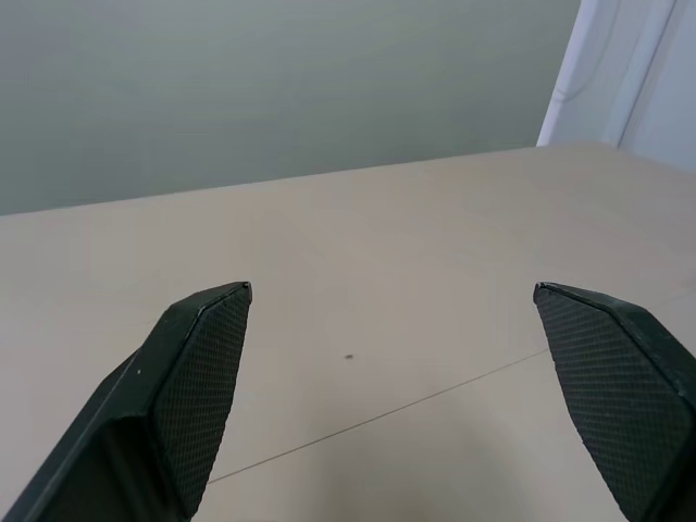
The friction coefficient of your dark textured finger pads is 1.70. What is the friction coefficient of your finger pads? The friction coefficient of my finger pads is 1.70.
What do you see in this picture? Two dark, textured gripper fingers are spread over a mostly bare beige surface with a thin dark line and a tiny dark speck on it, with a grey-green wall-like surface behind and something white at the upper right.
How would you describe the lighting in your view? The lighting is soft and fairly even, with only faint shadows.
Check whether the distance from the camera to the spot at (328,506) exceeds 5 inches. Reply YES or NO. YES.
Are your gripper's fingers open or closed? Open
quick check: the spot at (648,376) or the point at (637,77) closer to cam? It looks like the spot at (648,376) is nearer.
